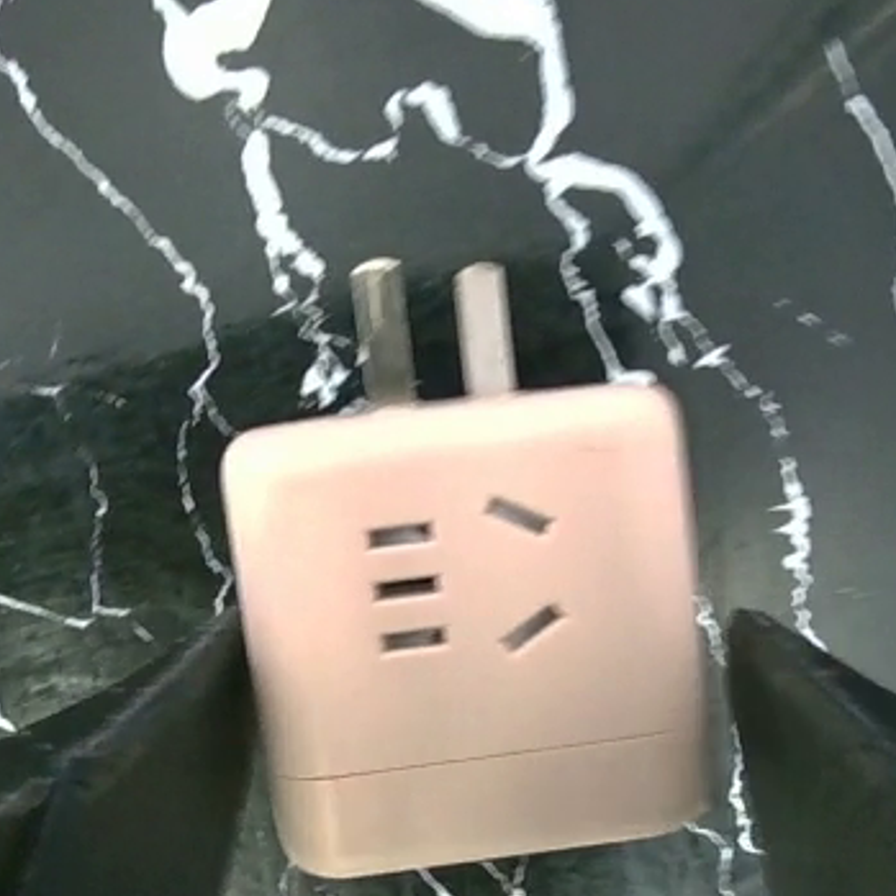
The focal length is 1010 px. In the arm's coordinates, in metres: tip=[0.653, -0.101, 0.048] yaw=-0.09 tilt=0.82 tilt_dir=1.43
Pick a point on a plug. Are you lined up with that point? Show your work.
Plug: pixel (468, 571)
Where the gripper would land, going straight down: (491, 634)
Gap right in the picture ≈ -0.003 m
Gap up in the picture ≈ 0.012 m
Picture right, in the arm's axes = (cos(yaw), sin(yaw)) = (cos(-0.09), sin(-0.09)) = (0.996, -0.090)
Picture up, in the arm's axes = (-sin(yaw), cos(yaw)) = (0.090, 0.996)
Move = gap right × picture right + gap up × picture up = -0.003 × (0.996, -0.090) + 0.012 × (0.090, 0.996) = (-0.002, 0.012) m
Goal = tip + move = (0.653, -0.101) + (-0.002, 0.012) = (0.651, -0.089) m
Length of the move = √((-0.002)² + 0.012²) = 0.012 m
Lined up (within 0.02 m)? 0.012 < 0.02, so yes
